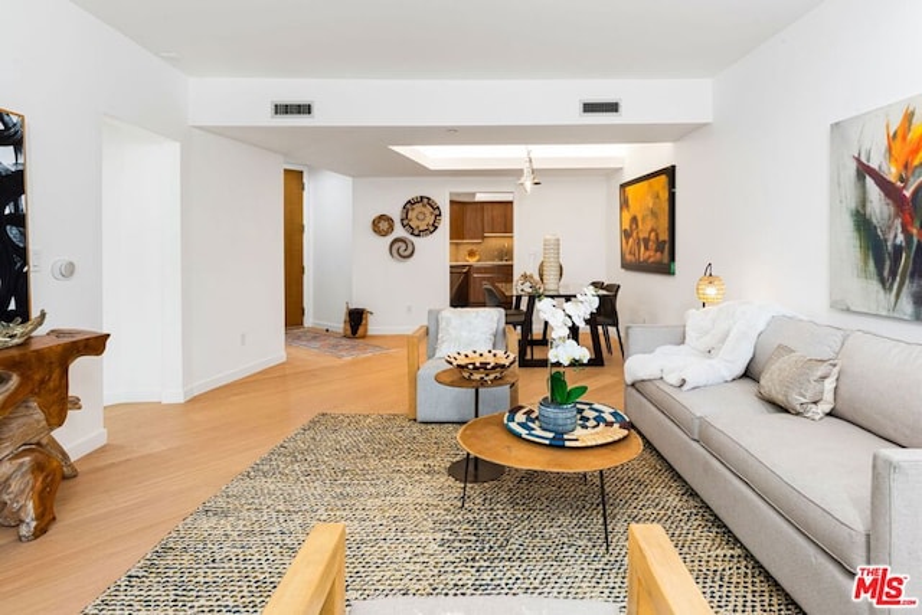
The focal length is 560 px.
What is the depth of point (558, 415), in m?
2.443
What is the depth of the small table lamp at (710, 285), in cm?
435.9
